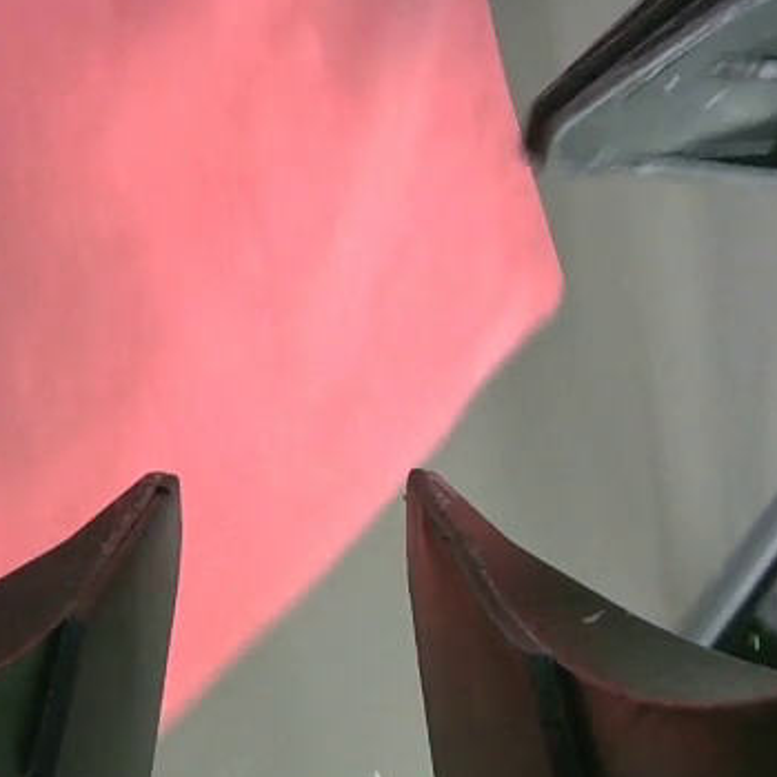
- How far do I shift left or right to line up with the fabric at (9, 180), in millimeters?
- 60 mm left.
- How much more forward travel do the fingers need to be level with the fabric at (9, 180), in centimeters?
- Approx. 6.8 cm.
